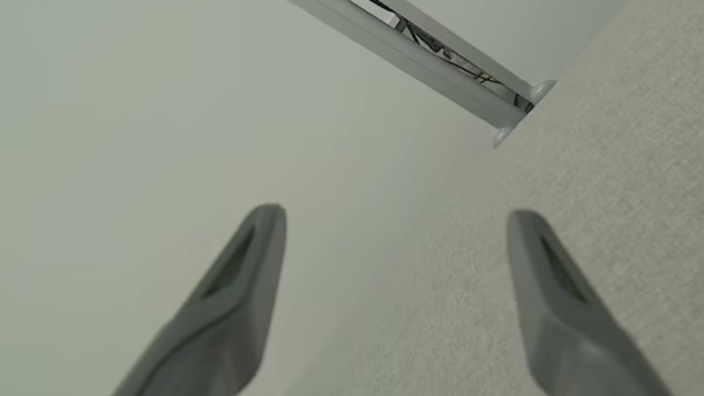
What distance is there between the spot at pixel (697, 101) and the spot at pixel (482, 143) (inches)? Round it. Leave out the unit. 20
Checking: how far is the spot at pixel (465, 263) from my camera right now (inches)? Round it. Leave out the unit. 14
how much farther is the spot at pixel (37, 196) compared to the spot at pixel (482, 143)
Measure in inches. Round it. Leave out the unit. 5
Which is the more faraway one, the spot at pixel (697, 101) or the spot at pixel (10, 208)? spot at pixel (10, 208)
